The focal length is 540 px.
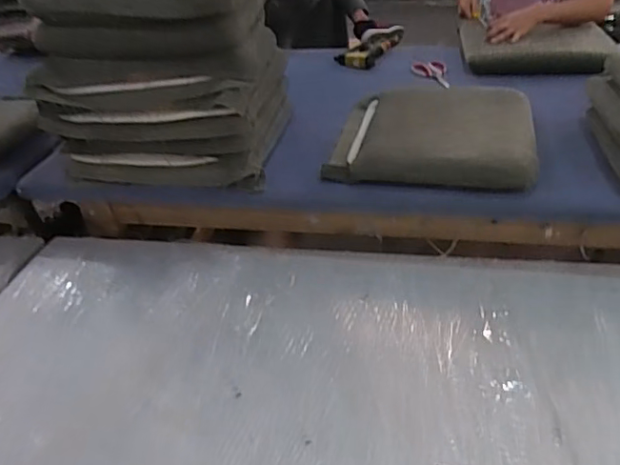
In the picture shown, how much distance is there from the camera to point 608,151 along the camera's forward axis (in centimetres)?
113.5

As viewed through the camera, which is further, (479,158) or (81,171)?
(81,171)

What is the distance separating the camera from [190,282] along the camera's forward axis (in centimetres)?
113.1

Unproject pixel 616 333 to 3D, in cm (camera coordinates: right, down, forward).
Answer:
(53.6, 17.5, 94.2)

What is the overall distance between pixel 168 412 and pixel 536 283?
732 mm

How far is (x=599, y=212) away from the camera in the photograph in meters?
1.079

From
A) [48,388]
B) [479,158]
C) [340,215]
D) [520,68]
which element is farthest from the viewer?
[520,68]

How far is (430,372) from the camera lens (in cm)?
92.2

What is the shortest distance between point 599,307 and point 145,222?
1031mm

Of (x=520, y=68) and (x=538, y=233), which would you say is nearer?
(x=538, y=233)

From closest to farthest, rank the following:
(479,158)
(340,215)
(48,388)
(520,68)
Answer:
(48,388)
(479,158)
(340,215)
(520,68)

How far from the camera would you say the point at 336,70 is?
1724 mm

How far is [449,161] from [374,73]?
0.650m

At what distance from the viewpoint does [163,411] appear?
2.915 feet

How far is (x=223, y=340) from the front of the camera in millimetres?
1003

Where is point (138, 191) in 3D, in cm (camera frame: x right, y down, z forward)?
(-40.6, -9.8, 127.9)

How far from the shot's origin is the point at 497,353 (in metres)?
0.935

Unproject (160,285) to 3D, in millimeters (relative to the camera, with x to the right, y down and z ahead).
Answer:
(-317, 112, 1144)

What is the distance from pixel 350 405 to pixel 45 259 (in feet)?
2.661

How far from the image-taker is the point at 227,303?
3.524ft

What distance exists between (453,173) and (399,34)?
44.87 inches

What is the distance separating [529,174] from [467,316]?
0.324 meters

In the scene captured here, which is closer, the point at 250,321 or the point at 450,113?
the point at 250,321
